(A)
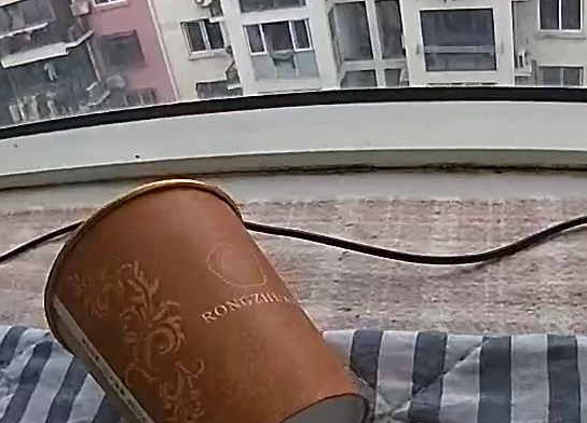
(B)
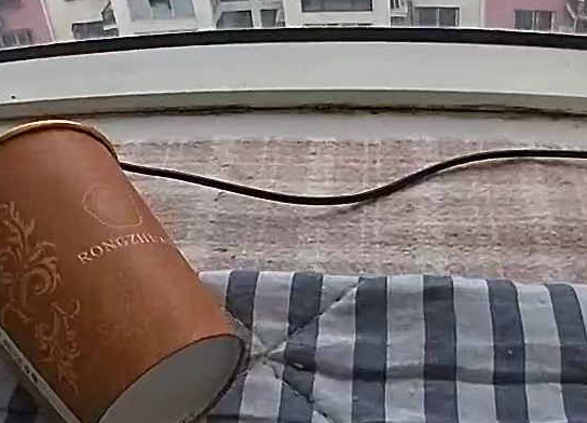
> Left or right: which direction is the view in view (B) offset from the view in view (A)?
right
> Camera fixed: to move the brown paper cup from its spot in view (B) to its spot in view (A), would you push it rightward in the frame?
yes
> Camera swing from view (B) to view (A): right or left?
left
